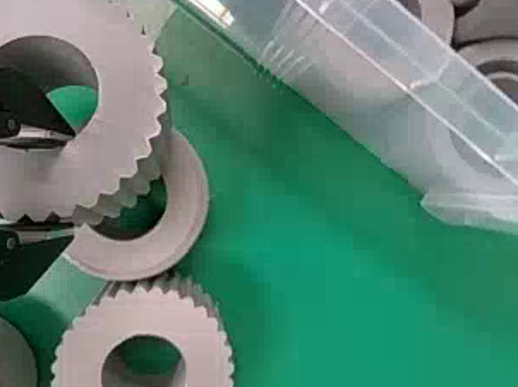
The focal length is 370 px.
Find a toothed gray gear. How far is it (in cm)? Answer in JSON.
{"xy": [160, 307], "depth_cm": 21.3}
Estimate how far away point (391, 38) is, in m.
0.135
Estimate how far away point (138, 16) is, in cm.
26.3
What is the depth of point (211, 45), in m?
0.268
